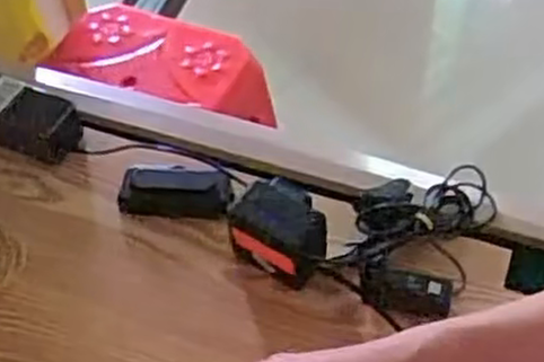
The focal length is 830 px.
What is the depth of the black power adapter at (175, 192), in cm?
79.1
